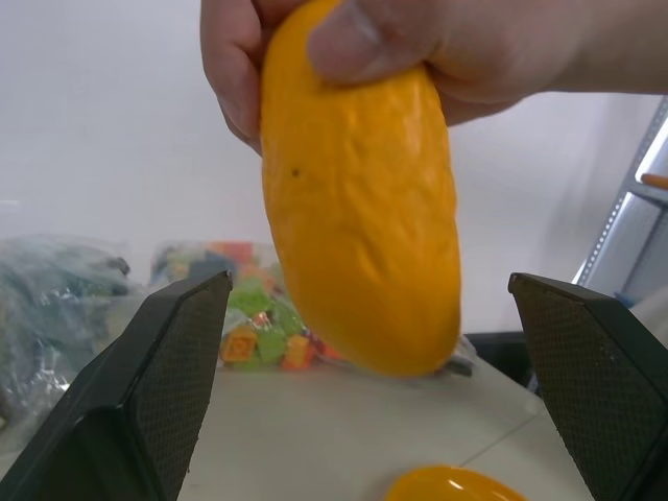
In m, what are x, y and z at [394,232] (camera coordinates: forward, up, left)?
(0.086, 0.004, -0.012)

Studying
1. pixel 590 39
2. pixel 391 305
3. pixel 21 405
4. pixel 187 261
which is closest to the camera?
pixel 391 305

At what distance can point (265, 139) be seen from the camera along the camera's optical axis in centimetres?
11.3

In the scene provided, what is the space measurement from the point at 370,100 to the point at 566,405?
0.075m

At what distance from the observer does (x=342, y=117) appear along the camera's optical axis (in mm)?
93

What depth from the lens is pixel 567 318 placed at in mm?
80

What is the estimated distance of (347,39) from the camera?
0.291 ft

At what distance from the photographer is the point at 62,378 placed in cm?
32.3

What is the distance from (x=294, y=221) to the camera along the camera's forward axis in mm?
96

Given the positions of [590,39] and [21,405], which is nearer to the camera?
[590,39]

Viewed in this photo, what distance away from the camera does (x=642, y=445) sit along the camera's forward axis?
0.061 meters

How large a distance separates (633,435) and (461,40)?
0.291 feet

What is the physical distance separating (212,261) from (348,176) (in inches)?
19.91

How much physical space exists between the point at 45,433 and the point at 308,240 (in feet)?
0.190

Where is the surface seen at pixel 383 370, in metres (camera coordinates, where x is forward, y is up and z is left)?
(0.099, -0.028, -0.012)

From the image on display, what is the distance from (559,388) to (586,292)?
20 millimetres

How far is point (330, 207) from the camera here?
90 millimetres

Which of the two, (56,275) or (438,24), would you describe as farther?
(56,275)

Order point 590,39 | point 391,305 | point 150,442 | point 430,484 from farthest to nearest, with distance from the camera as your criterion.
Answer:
point 430,484, point 590,39, point 391,305, point 150,442

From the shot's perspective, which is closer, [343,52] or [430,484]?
[343,52]

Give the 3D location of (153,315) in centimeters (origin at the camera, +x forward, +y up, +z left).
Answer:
(7.2, -1.1, 3.2)

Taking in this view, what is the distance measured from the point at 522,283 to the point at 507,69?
62 millimetres

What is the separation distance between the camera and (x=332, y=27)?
9.0 cm
